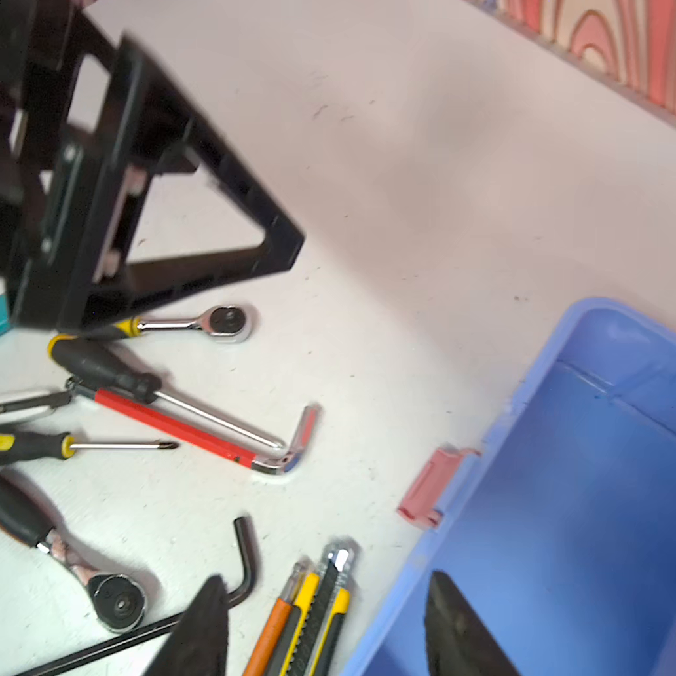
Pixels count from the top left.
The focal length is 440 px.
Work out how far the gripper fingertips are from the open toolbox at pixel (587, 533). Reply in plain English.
The open toolbox at pixel (587, 533) lies roughly 24.6 centimeters from the fingertips.
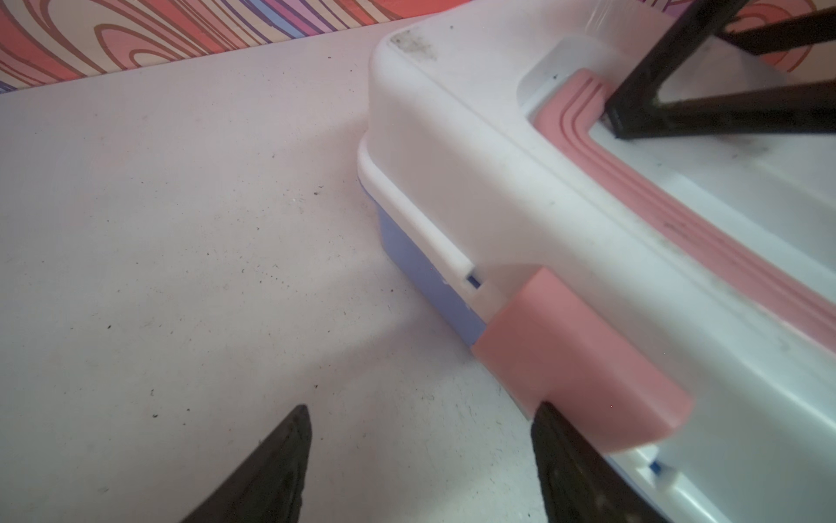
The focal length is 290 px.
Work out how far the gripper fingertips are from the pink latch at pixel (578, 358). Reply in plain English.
The pink latch at pixel (578, 358) lies roughly 5.2 centimeters from the fingertips.
